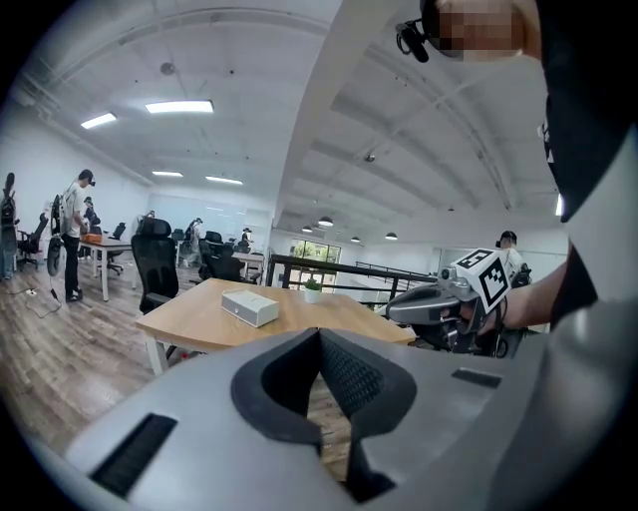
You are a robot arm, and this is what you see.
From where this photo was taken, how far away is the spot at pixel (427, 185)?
About 13.7 ft.
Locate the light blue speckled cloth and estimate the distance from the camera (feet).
I don't see any light blue speckled cloth in this image.
